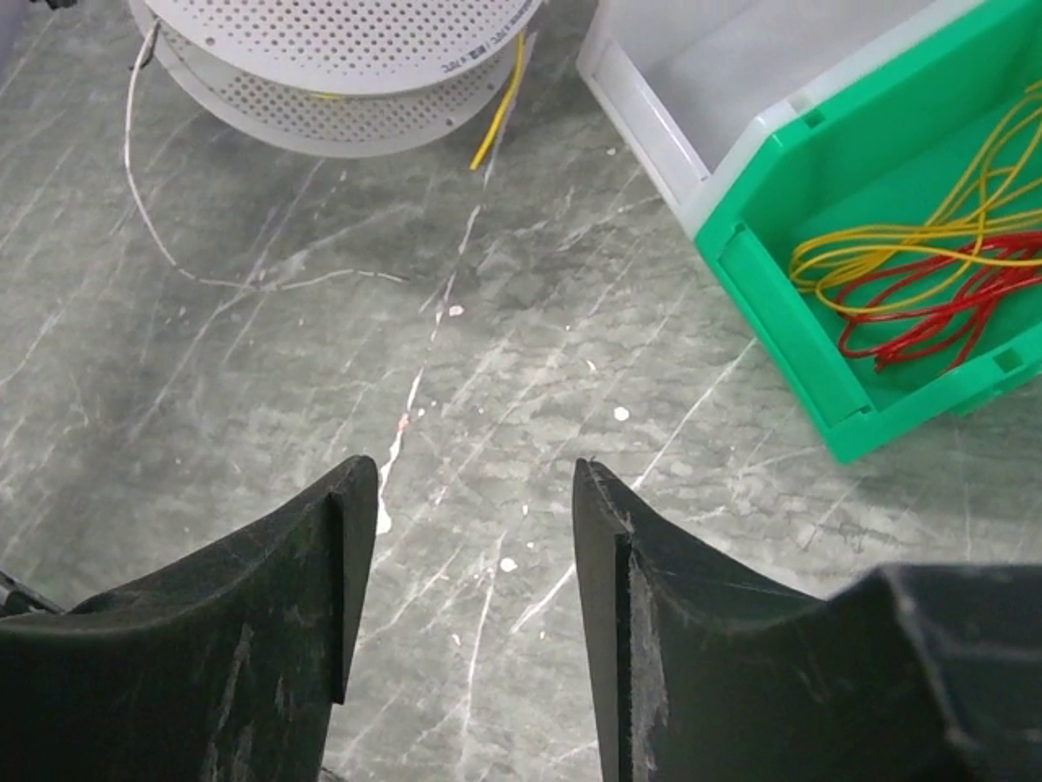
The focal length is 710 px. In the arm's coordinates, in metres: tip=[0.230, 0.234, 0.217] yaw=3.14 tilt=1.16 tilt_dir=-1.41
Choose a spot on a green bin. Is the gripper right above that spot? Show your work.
Green bin: pixel (840, 365)
Going straight down, the gripper lands at: (649, 530)
Error right in the image ≈ 0.087 m
Error up in the image ≈ 0.059 m
Image right, in the arm's axes = (cos(yaw), sin(yaw)) = (cos(3.14), sin(3.14)) = (-1.000, 0.002)
Image up, in the arm's axes = (-sin(yaw), cos(yaw)) = (-0.002, -1.000)
Move = error right * image right + error up * image up = 0.087 * (-1.000, 0.002) + 0.059 * (-0.002, -1.000) = (-0.087, -0.059) m
Target = tip + move = (0.230, 0.234) + (-0.087, -0.059) = (0.143, 0.175) m
Distance to move = sqrt((-0.087)^2 + (-0.059)^2) = 0.105 m
Lined up (within 0.02 m)? 0.105 >= 0.02, so no
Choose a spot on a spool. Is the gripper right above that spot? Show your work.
Spool: pixel (337, 51)
Going straight down, the gripper lands at: (649, 530)
Error right in the image ≈ -0.087 m
Error up in the image ≈ 0.181 m
Image right, in the arm's axes = (cos(yaw), sin(yaw)) = (cos(3.14), sin(3.14)) = (-1.000, 0.002)
Image up, in the arm's axes = (-sin(yaw), cos(yaw)) = (-0.002, -1.000)
Move = error right * image right + error up * image up = -0.087 * (-1.000, 0.002) + 0.181 * (-0.002, -1.000) = (0.087, -0.181) m
Target = tip + move = (0.230, 0.234) + (0.087, -0.181) = (0.317, 0.053) m
Distance to move = sqrt(0.087^2 + (-0.181)^2) = 0.201 m
Lined up (within 0.02 m)? 0.201 >= 0.02, so no
